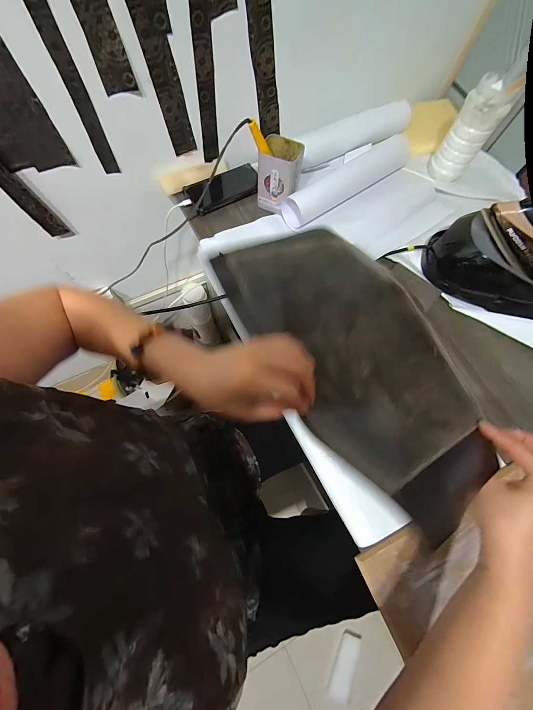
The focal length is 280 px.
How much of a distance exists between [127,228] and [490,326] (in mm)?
776

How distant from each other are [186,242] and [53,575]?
75.7 cm

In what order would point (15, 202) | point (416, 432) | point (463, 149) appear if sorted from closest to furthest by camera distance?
point (416, 432) → point (15, 202) → point (463, 149)

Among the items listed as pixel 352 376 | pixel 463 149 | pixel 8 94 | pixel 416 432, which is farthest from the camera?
pixel 463 149

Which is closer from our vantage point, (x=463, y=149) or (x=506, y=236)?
(x=506, y=236)

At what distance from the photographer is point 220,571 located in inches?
10.15

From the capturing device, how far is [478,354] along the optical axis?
19.30 inches

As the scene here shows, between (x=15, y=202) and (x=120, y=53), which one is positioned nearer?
(x=120, y=53)

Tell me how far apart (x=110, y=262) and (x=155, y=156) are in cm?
26.4

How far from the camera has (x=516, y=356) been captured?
1.619ft

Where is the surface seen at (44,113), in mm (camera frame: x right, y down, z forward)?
(-344, -374, 429)

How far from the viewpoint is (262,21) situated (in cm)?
44.8

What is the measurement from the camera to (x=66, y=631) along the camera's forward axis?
134mm

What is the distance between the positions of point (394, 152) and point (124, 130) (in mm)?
525

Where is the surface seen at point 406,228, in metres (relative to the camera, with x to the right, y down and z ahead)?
(0.292, -0.262, 0.576)

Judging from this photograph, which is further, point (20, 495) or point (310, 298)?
point (310, 298)

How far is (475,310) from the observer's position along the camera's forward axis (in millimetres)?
513

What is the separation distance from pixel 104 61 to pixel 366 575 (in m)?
0.807

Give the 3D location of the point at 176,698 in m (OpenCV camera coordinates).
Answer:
(-0.055, 0.212, 0.171)

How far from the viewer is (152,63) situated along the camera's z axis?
432mm

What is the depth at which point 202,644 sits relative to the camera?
0.658 feet

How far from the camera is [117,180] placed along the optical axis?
55.5 cm

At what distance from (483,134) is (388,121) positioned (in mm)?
187
